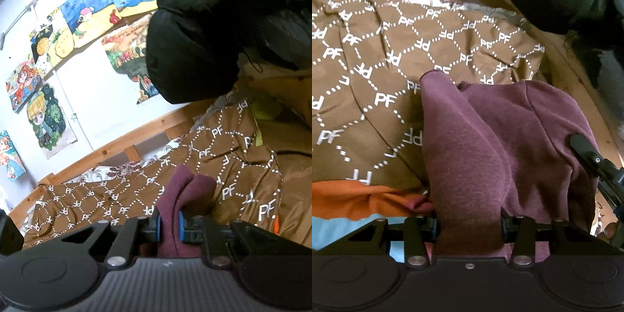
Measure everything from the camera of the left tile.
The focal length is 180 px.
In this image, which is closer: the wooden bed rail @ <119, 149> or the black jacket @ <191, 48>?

black jacket

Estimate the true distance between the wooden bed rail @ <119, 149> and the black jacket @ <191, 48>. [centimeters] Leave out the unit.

51.9

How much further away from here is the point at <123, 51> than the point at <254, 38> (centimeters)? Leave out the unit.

41.6

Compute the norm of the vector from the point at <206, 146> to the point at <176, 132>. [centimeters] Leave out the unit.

25.0

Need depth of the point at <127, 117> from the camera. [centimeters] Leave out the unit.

76.6

